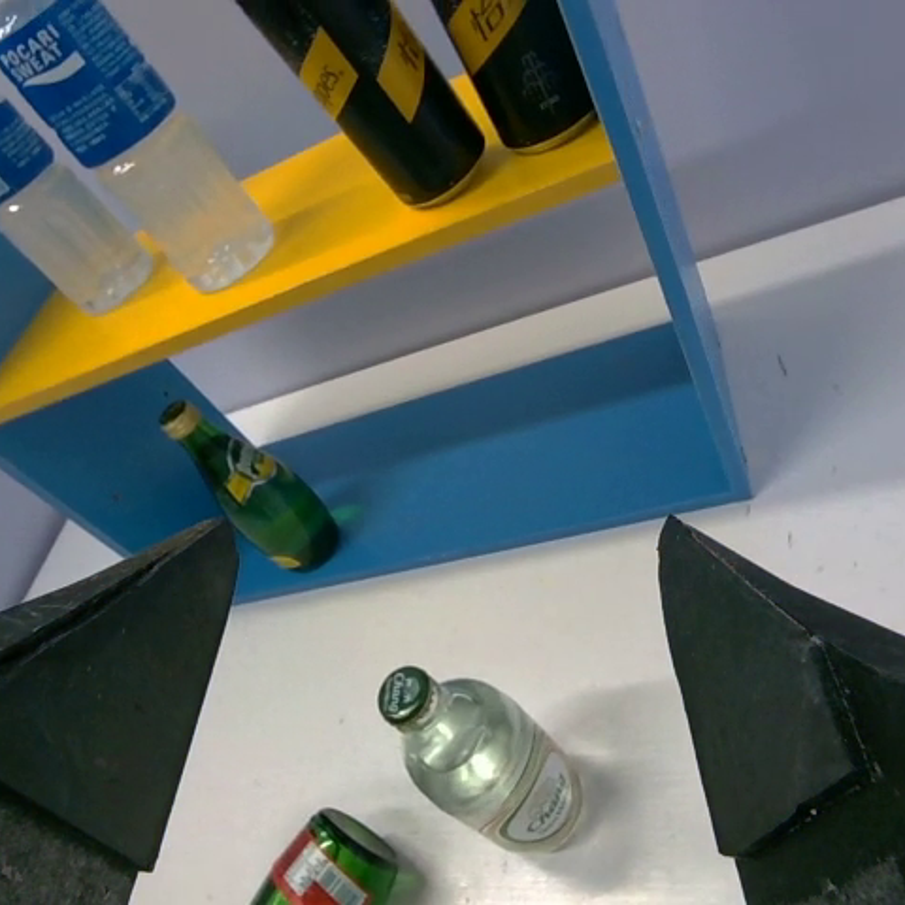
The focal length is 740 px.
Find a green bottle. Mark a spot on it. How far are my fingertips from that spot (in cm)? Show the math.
Where the fingertips would meet: pixel (442, 540), depth ≈ 14.9 cm
Green bottle: pixel (268, 500), depth ≈ 59.7 cm
Forward = object depth − fingertip depth = 59.7 − 14.9 = 44.8 cm
Right of the fingertips ≈ -15.6 cm
Down from the fingertips ≈ 2.3 cm
Total distance = √(forward² + right² + down²) = √(44.8² + (-15.6)² + 2.3²) = 47.5 cm
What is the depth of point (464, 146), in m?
0.372
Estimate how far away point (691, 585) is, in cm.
12.6
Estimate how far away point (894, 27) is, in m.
0.551
